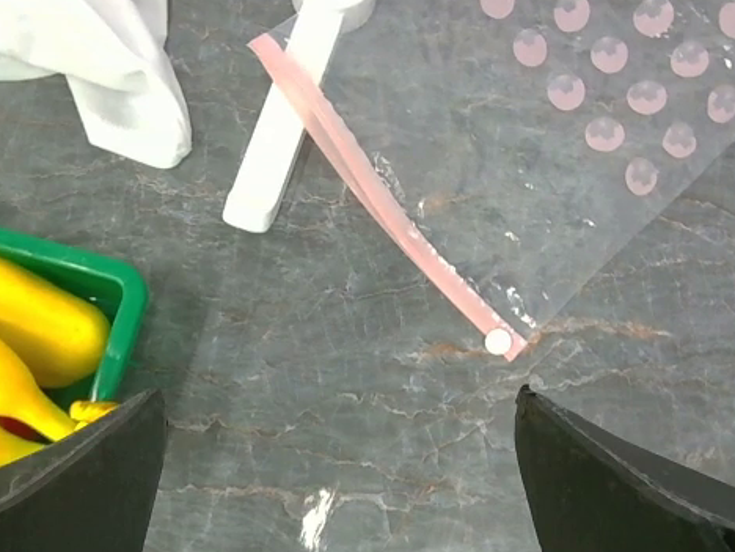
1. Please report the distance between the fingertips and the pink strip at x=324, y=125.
The distance separating the pink strip at x=324, y=125 from the fingertips is 27 centimeters.
